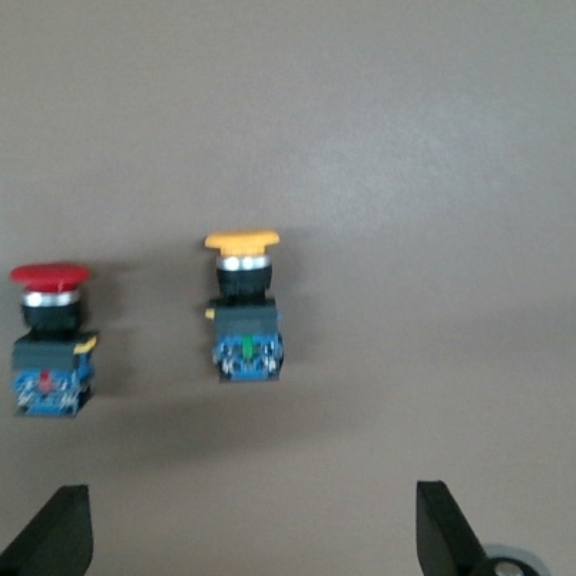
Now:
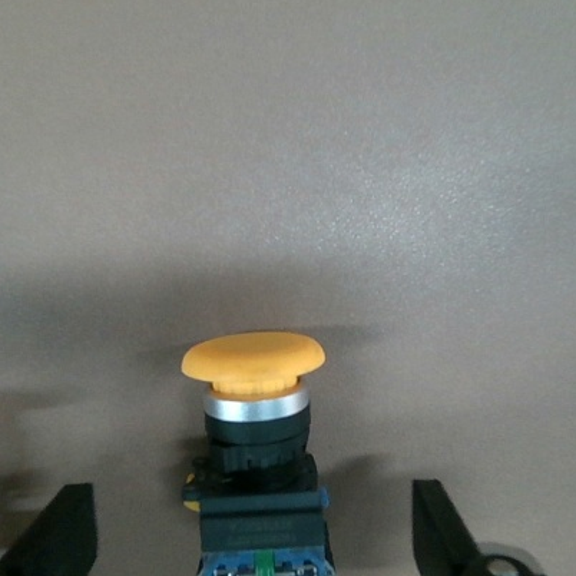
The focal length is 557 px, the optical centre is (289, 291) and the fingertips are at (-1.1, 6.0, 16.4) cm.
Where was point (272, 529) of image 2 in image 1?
[251, 325]
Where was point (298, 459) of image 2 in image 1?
[265, 292]
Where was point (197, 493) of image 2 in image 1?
[212, 306]
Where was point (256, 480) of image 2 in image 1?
[242, 299]
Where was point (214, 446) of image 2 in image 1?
[221, 283]
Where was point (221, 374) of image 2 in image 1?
[225, 244]
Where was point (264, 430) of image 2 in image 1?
[247, 275]
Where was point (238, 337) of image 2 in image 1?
[233, 230]
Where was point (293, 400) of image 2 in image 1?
[262, 260]
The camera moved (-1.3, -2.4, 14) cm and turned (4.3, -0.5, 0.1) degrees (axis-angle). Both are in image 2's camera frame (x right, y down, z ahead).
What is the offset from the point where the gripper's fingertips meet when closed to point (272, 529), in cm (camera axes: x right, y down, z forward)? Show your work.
In image 1: (251, 325)
Lens distortion: small
Corrected for the turn = (251, 325) rotated by (-4.3, 0.5, -0.1) degrees = (256, 367)
Disparity in y = 367 - 529 = -162 px
Pixels from centre = 367 - 291 = 76 px
Depth = (focal length * move down - pixels from centre * move ahead) / disparity = (557 * (-2.4) - 76 * 14) / (-162) = (-1336.8 - 1064) / (-162) = -2400.8 / (-162) = 14.8 cm
Right of the camera = (x - centre x) * depth / focal length = (272 - 289) * 14.8 / 557 = -0.5 cm
Down from the camera = (y - centre y) * depth / focal length = (529 - 291) * 14.8 / 557 = 6.3 cm
Offset = (right, down, depth) - fingertips = (-0.5, 6.3, 14.8) - (-1.1, 6.0, 16.4) = (0.6, 0.3, -1.6) cm
Would the fingertips close on that exact spot? yes
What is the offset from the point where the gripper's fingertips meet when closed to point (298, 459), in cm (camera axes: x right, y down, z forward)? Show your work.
In image 1: (265, 292)
Lens distortion: small
Corrected for the turn = (265, 292) rotated by (-4.3, 0.5, -0.1) degrees = (270, 334)
Disparity in y = 334 - 459 = -125 px
Pixels from centre = 334 - 291 = 43 px
Depth = (focal length * move down - pixels from centre * move ahead) / disparity = (557 * (-2.4) - 43 * 14) / (-125) = (-1336.8 - 602) / (-125) = -1938.8 / (-125) = 15.5 cm
Right of the camera = (x - centre x) * depth / focal length = (298 - 289) * 15.5 / 557 = 0.3 cm
Down from the camera = (y - centre y) * depth / focal length = (459 - 291) * 15.5 / 557 = 4.7 cm
Offset = (right, down, depth) - fingertips = (0.3, 4.7, 15.5) - (-1.1, 6.0, 16.4) = (1.4, -1.3, -0.9) cm
Would the fingertips close on that exact spot? maybe
